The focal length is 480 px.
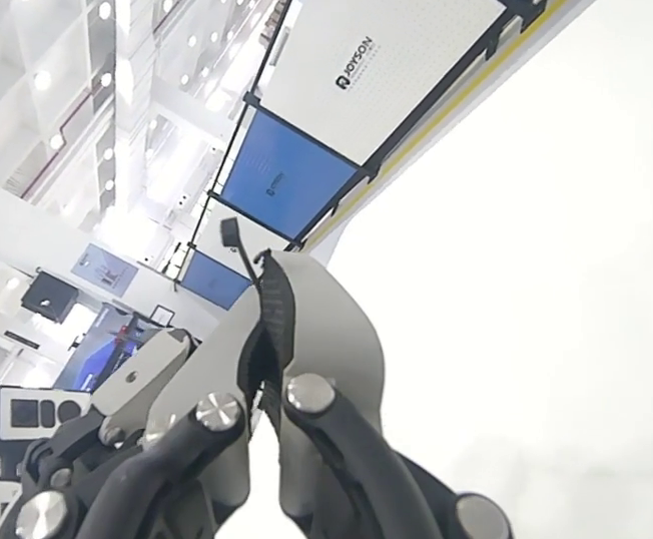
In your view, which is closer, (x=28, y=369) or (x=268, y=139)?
(x=268, y=139)

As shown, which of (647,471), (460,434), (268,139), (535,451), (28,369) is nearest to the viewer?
(647,471)

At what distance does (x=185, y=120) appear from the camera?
7.52 m

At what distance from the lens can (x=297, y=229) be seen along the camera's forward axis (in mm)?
4185

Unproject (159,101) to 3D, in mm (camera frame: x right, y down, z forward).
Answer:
(-2761, -2772, 7382)

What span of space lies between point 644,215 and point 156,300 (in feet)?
17.47

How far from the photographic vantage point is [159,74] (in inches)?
290.62

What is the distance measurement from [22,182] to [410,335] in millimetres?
7843

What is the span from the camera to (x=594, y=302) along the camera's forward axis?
249mm

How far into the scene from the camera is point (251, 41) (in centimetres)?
795.8

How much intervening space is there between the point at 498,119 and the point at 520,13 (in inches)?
86.34

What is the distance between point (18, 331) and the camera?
593.7 cm

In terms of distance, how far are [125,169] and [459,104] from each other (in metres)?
6.33

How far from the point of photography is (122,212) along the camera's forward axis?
718.7cm

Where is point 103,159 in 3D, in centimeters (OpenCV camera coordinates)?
(-368.8, -181.4, 721.5)

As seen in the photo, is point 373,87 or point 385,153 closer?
point 373,87

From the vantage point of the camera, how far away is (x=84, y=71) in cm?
689.5

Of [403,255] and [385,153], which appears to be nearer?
[403,255]

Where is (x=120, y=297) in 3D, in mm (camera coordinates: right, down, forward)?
(-2359, 327, 4961)

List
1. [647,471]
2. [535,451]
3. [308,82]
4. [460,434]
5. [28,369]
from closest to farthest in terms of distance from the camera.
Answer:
[647,471], [535,451], [460,434], [308,82], [28,369]

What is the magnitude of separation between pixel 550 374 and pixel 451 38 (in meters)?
2.58

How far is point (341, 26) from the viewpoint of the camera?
255.0 centimetres

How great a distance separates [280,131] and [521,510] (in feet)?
10.73
